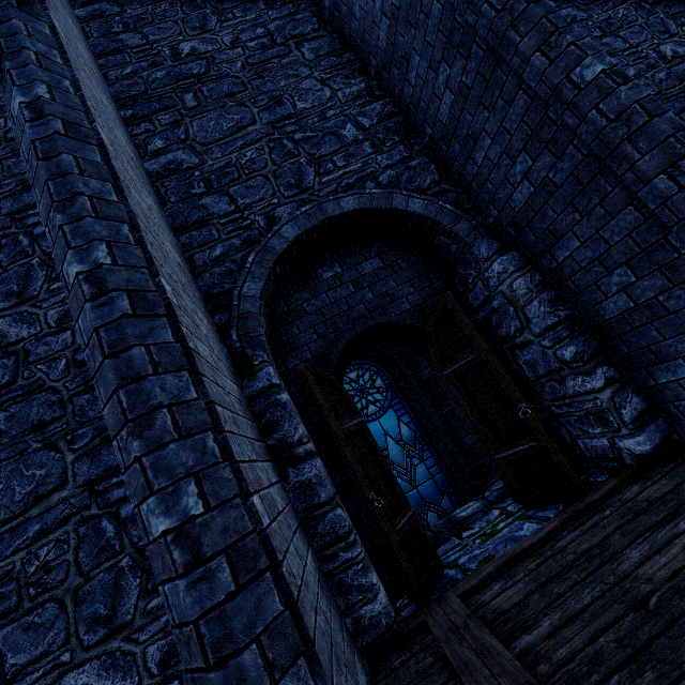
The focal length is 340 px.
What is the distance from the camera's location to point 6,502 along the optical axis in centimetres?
319

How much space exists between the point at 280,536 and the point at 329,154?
459cm

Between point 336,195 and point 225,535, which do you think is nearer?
point 225,535

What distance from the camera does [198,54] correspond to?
526 cm

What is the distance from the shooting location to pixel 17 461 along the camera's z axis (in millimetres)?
3307

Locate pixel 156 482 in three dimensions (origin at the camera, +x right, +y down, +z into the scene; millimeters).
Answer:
(-884, 665, 1630)

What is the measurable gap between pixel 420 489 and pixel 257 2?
8797mm

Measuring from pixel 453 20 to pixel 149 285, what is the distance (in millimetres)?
4077

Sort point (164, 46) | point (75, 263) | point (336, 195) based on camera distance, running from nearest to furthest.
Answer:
1. point (75, 263)
2. point (336, 195)
3. point (164, 46)

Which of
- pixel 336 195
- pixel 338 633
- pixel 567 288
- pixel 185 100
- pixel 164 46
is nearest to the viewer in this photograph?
pixel 338 633

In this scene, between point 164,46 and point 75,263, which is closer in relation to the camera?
point 75,263

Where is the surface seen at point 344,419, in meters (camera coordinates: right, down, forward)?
(0.02, 0.88, 3.93)

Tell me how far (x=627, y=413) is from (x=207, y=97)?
6617 millimetres

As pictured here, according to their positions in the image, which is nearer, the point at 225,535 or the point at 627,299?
the point at 225,535

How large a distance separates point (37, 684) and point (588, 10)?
37.3 ft

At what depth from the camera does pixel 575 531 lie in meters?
3.06

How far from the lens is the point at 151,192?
12.9 ft

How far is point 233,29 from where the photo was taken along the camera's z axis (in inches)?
216

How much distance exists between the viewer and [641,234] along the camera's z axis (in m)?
2.88

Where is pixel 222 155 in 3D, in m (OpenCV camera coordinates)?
(-1.62, -2.52, 4.62)

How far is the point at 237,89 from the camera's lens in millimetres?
5043

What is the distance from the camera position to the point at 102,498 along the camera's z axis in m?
3.23

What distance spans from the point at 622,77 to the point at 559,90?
43 cm
